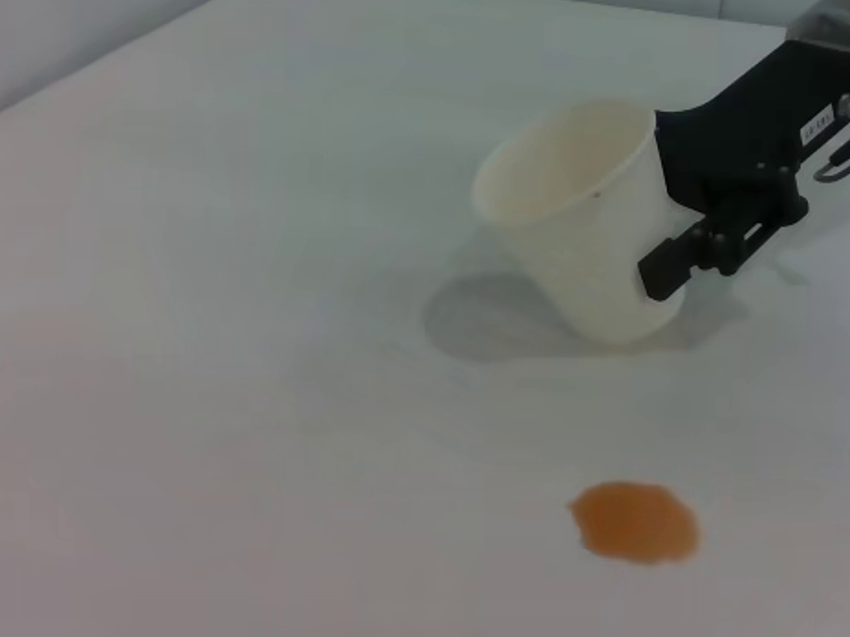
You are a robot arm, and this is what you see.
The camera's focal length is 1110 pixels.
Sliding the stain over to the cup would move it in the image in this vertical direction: up.
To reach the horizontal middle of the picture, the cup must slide left.
